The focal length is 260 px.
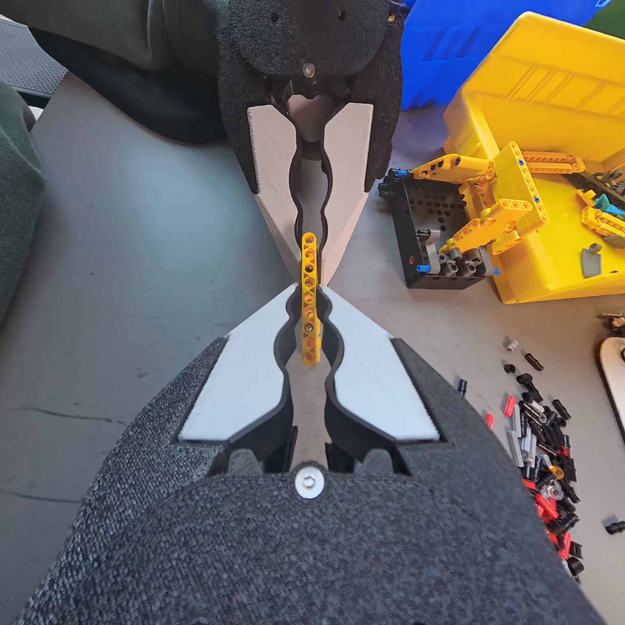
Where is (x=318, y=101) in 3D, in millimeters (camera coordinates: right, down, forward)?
(3, -122, 152)

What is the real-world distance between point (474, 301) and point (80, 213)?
30.8 centimetres

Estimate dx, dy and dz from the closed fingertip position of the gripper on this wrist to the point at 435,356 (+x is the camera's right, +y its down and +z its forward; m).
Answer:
(0.096, 0.049, 0.053)

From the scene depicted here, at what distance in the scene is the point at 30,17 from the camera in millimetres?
189

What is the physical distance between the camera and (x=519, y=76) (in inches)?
9.28

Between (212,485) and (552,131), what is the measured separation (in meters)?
0.45

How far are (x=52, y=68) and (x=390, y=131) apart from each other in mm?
368

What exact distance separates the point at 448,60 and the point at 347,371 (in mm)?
328

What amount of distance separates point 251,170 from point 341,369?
0.12 metres

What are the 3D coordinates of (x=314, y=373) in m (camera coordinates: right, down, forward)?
(0.001, 0.042, 0.179)

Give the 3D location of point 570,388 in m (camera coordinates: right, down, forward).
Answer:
(0.223, 0.066, 0.226)

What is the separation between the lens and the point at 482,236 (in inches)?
7.10

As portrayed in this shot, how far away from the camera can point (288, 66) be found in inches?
4.89

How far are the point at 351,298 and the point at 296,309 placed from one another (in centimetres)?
8.8

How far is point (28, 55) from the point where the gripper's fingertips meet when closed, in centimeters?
39.7

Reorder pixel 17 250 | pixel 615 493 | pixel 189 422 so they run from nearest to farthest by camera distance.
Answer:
pixel 189 422, pixel 17 250, pixel 615 493

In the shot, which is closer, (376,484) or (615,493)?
(376,484)

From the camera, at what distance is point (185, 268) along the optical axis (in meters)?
0.18

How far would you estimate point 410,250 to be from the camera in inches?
8.44

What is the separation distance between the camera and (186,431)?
0.212 feet

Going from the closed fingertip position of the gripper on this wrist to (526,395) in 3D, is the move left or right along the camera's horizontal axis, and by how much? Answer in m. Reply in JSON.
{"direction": "right", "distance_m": 0.170}

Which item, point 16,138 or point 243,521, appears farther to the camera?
point 16,138

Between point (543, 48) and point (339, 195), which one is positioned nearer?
point (339, 195)

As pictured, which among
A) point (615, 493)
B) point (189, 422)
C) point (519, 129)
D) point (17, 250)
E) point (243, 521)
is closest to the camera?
point (243, 521)

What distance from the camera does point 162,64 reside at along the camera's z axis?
0.654ft

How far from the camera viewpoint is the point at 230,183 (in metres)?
0.21

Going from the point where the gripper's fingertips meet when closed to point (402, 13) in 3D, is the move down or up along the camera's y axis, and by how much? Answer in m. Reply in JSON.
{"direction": "up", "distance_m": 0.353}
